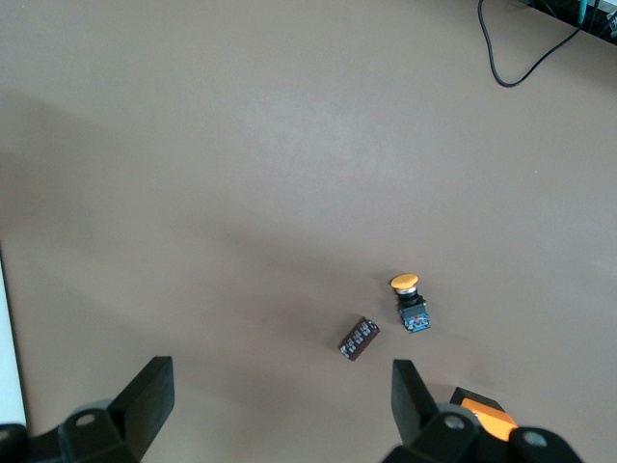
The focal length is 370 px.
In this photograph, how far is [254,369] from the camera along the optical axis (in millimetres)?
580

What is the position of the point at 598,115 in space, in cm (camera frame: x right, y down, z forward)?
(40.8, -16.7, 52.4)

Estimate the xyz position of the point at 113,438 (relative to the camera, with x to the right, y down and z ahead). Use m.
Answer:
(-0.054, 0.056, 0.101)

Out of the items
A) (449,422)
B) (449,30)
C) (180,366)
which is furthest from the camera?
(180,366)

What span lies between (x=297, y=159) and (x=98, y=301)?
37.5 cm

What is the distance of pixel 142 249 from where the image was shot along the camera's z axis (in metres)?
0.56

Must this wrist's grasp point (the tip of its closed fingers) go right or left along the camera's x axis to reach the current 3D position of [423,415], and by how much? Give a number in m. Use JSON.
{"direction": "right", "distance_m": 0.045}

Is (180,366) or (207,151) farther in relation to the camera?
(180,366)

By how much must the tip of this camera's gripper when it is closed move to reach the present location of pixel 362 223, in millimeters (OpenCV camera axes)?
(87, -74, 386)

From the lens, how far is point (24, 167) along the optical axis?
55.0cm

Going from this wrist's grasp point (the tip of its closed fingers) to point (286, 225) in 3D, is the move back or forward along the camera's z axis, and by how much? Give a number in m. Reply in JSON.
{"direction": "forward", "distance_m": 0.389}

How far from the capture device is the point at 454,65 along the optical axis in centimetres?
52.0

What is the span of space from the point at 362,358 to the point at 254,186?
309 mm

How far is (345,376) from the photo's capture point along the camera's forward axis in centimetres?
57.9

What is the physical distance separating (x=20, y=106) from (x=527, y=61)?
730 millimetres

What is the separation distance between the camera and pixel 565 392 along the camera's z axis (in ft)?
1.89

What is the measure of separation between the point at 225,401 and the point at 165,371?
1.641 ft

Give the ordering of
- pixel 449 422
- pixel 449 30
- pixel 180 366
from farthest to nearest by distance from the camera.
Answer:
pixel 180 366 → pixel 449 30 → pixel 449 422

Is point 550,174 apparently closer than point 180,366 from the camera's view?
Yes

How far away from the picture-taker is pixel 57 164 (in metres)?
0.55

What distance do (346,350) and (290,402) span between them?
13.3 centimetres

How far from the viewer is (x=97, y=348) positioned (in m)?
0.58

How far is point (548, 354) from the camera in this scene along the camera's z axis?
0.57 metres

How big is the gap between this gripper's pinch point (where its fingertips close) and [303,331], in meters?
0.42

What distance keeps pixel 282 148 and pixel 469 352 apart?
1.373 ft

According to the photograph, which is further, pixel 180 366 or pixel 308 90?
pixel 180 366

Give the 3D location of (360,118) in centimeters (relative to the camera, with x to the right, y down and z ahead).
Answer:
(7.0, -16.4, 53.2)
